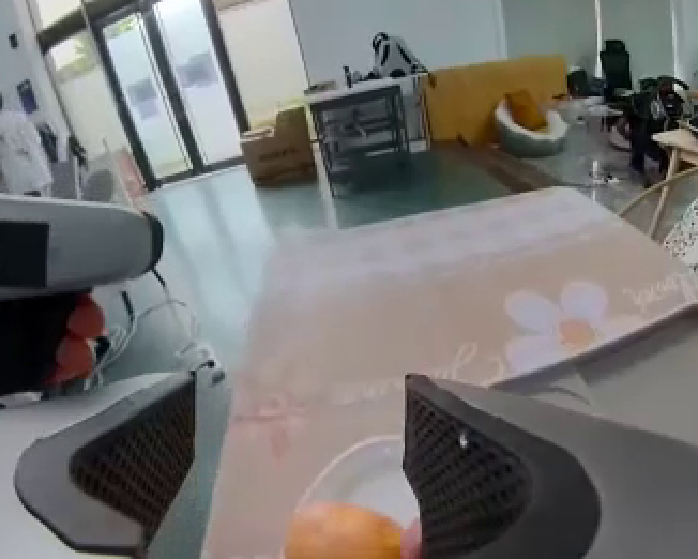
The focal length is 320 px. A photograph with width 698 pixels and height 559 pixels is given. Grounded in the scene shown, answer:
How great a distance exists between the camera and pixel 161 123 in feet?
10.961

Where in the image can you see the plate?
[380, 504]

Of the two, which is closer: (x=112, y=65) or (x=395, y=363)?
(x=395, y=363)

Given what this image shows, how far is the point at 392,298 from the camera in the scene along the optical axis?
43.5 centimetres

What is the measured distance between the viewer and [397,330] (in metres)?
0.391

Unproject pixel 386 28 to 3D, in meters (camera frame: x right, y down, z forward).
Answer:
(0.489, -2.592, 2.808)

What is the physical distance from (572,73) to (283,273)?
4.662 m

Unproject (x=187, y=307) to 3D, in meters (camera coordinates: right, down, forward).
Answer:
(-0.847, 0.170, 1.591)

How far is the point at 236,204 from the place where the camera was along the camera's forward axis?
2.754 meters

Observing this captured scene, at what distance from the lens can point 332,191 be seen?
2570mm

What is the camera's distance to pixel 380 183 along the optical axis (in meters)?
2.593

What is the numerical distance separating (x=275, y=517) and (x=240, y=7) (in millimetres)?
4180

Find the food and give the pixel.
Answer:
(350,557)

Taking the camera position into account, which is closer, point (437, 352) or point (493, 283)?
point (437, 352)

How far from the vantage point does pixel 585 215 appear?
49.5cm

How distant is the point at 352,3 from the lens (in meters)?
2.614

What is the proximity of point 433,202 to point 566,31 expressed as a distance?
3321 mm

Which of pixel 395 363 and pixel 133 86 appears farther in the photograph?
pixel 133 86

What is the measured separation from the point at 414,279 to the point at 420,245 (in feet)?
0.274
